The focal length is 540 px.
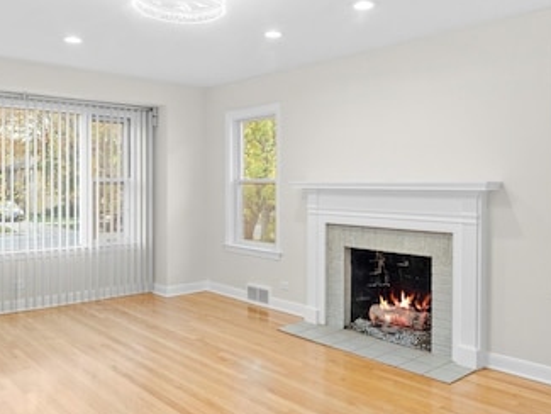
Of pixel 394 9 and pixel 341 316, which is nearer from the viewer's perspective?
pixel 394 9

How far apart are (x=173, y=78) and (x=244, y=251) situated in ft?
7.12

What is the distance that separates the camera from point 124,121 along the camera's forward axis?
21.2 ft

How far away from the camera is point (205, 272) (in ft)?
22.7

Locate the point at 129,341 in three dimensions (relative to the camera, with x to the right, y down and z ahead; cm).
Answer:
(-124, 114, 469)

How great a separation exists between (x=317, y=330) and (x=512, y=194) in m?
2.16

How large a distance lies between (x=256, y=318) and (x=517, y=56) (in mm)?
3408

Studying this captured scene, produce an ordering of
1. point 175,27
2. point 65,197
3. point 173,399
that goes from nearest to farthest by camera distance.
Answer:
point 173,399 → point 175,27 → point 65,197

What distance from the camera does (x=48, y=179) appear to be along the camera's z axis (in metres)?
5.89

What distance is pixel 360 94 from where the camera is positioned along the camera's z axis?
490 cm

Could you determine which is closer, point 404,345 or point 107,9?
point 107,9

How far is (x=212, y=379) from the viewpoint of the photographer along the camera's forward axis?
12.5ft

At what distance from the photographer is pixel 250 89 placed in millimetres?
6129

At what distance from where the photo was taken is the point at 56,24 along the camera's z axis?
411 centimetres

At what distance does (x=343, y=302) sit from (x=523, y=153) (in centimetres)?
214

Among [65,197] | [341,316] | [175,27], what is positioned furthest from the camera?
[65,197]

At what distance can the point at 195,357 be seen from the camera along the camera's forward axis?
4.29m

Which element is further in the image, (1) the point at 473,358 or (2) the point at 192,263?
(2) the point at 192,263

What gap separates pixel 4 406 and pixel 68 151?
327 centimetres

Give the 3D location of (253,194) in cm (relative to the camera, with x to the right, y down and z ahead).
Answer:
(-25, -16, 631)

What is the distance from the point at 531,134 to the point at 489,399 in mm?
1806

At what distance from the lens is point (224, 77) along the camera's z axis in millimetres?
6091

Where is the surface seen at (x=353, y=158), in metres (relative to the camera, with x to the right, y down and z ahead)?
(0.73, -0.46, 5.00)
